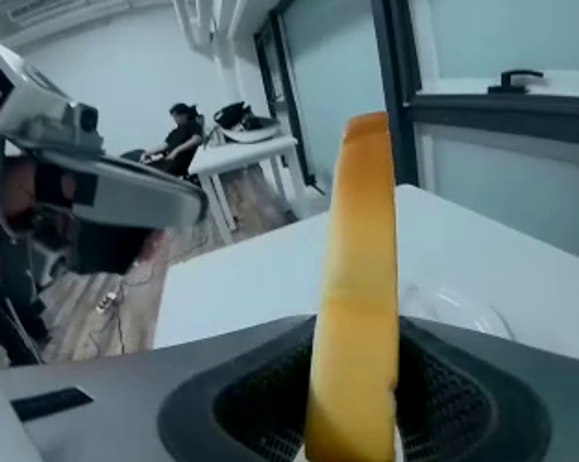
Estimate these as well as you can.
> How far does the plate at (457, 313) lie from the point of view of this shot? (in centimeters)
28.4 centimeters
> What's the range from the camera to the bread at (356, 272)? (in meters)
0.087 meters
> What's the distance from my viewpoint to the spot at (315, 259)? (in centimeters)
49.1 centimeters
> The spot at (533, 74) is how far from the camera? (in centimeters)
44.2 centimeters
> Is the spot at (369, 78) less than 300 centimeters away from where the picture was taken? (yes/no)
yes
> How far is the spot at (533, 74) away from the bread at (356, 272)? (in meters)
0.767 meters
